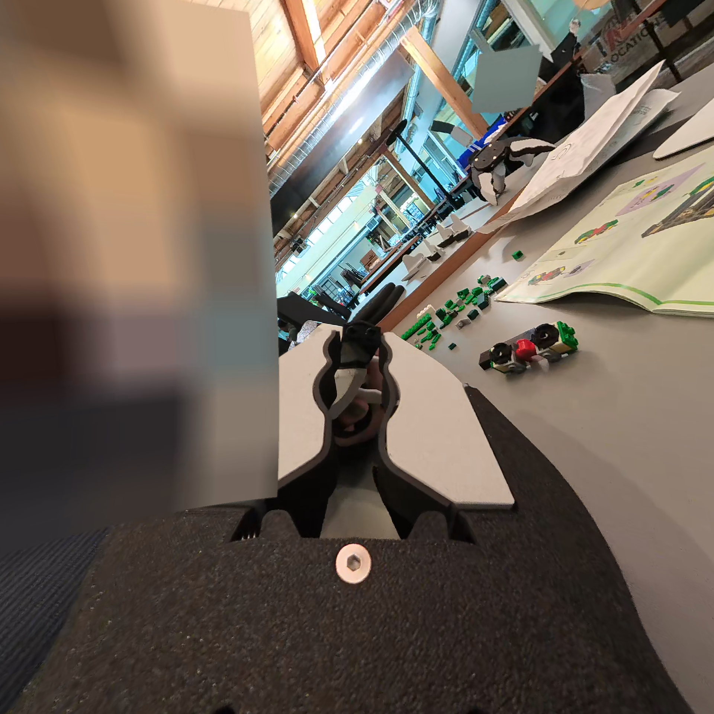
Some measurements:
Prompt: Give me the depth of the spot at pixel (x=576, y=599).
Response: 4.9 centimetres

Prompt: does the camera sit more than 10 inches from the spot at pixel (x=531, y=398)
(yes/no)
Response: No

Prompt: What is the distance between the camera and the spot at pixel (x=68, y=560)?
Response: 19.4 centimetres

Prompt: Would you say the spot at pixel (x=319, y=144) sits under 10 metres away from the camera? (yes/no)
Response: Yes

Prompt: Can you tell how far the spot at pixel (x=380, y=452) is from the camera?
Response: 7.3 centimetres

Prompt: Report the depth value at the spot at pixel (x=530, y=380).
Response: 20.5 centimetres

